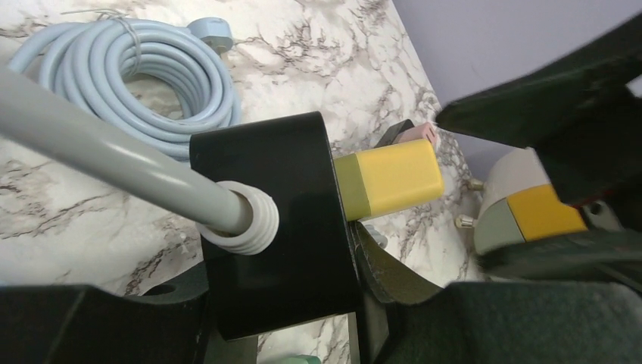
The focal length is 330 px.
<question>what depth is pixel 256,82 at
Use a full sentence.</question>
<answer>Seen from the camera, pixel 256,82 lies at a depth of 321 millimetres.</answer>
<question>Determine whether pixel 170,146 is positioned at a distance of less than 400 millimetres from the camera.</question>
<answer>yes</answer>
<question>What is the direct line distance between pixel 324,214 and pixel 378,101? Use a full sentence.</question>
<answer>In the real scene, pixel 324,214 and pixel 378,101 are separated by 427 millimetres, point to point.</answer>
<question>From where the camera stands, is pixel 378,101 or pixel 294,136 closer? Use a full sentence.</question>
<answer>Depth-wise, of pixel 378,101 and pixel 294,136, the nearer is pixel 294,136.</answer>
